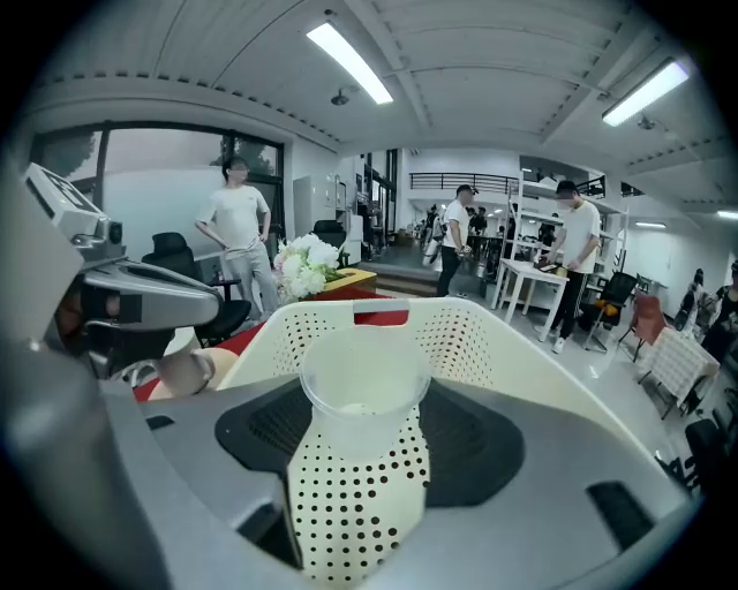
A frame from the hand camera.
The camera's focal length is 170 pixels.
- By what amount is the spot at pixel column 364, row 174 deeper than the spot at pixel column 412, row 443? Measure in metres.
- Estimated 4.05 meters.
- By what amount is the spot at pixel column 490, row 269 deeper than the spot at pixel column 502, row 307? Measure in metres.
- Estimated 0.50 meters.
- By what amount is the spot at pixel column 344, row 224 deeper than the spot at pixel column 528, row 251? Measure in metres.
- Estimated 1.20 meters.
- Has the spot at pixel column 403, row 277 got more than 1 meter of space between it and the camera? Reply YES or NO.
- YES
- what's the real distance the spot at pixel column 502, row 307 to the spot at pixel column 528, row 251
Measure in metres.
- Close to 0.87 meters.
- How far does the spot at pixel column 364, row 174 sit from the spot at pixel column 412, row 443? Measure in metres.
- 5.27 meters or so.
